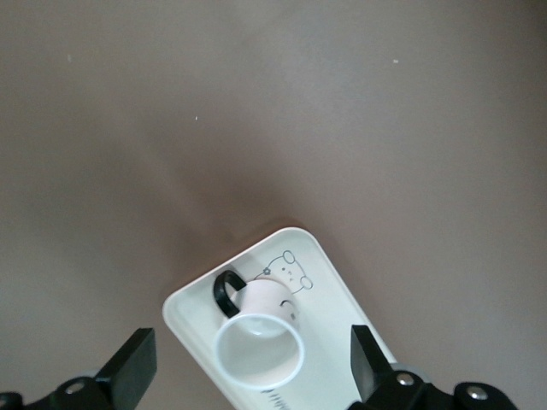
Which one's nearer to the gripper jaws — the handle or the white cup?
handle

